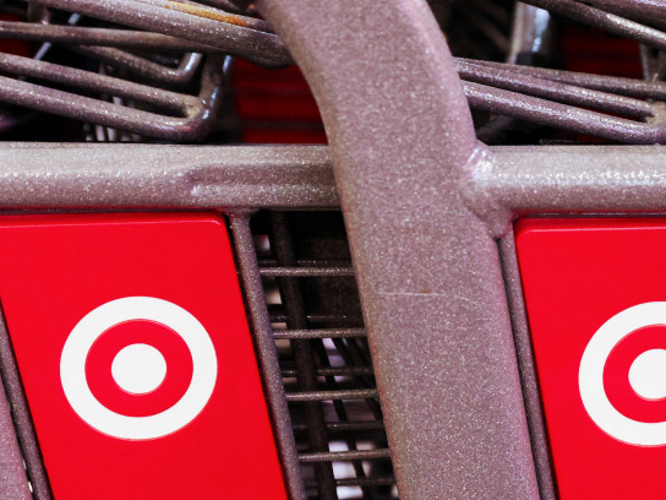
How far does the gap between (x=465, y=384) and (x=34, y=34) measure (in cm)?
37

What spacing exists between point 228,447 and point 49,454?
120 millimetres

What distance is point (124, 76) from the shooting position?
113 cm

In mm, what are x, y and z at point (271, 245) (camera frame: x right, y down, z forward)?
(-41, -3, 904)

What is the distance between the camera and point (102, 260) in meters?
0.87

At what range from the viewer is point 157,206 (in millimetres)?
857

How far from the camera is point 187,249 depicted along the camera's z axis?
86cm

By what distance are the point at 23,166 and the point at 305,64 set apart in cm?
20

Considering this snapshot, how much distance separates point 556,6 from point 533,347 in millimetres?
234

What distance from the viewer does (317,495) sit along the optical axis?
116cm

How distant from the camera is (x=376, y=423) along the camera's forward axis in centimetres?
97

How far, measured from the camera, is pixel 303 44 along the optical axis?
783 mm

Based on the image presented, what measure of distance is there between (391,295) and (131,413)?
203mm

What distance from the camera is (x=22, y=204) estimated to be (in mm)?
860

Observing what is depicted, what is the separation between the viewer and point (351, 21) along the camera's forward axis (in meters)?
0.78

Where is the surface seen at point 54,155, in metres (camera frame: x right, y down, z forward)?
(-0.18, -0.06, 0.86)

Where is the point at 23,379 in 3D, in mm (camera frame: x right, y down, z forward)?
(-203, 85, 896)

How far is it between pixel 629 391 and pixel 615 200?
0.13 meters
